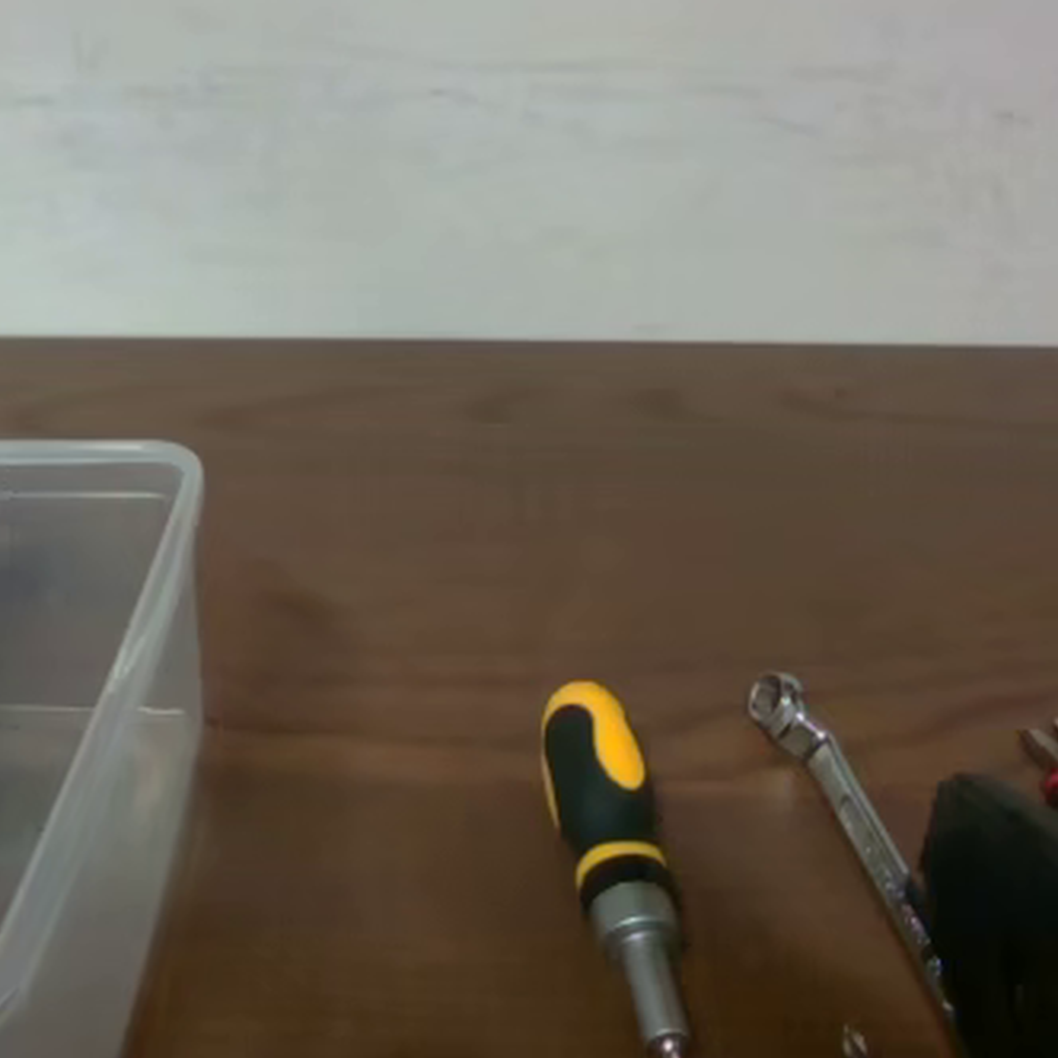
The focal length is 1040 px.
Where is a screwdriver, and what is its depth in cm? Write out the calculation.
Pixel: (594, 763)
Endpoints: (578, 882), (664, 861)
Size in the image = √((664 - 578)² + (882 - 861)²) = 89 px
True size ≈ 2.3 cm
Distance from the camera = focal length · true size / size in the image = 1040 · 2.3 / 89 = 26.9 cm
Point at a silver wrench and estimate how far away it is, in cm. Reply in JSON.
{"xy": [779, 709], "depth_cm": 33.9}
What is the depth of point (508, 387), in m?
0.56
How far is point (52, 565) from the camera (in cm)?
30.2
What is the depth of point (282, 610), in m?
0.40
